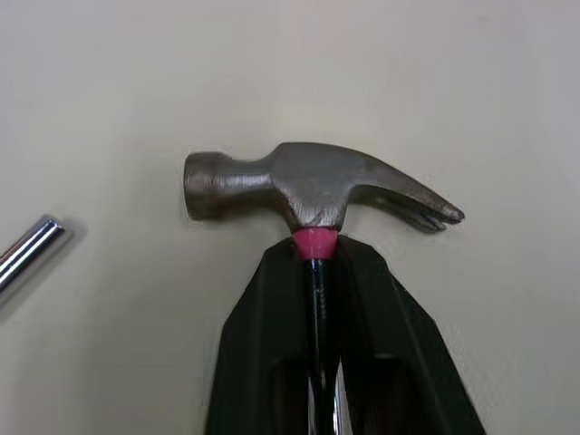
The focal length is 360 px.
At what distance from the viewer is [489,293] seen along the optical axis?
0.102 metres

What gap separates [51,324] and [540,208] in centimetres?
15.1

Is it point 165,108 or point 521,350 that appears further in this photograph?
point 165,108

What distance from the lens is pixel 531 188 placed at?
4.42 inches

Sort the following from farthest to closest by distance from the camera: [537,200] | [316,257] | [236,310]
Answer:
[537,200] > [316,257] > [236,310]

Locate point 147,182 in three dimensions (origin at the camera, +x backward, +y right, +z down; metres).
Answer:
(-0.117, -0.046, -0.012)

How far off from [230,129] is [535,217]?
10.2 cm

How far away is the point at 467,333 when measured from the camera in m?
0.099

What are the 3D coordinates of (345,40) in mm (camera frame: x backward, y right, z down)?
(-136, 22, -68)

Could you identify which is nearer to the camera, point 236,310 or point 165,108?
point 236,310

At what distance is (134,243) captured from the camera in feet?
0.361

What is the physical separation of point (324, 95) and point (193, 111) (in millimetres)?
47

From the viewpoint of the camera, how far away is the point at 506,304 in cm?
10.1

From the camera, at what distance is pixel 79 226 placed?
0.112m

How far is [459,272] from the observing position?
0.104 meters

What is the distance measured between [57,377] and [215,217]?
61 mm

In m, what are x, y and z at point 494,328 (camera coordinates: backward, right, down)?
(-0.099, 0.058, 0.031)

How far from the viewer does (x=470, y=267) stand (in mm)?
104

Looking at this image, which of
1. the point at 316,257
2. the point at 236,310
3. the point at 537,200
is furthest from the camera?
the point at 537,200

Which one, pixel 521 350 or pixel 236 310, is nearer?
pixel 236 310

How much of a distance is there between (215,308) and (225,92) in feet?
0.248

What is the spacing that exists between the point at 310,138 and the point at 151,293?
7.0cm

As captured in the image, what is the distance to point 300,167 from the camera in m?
0.098
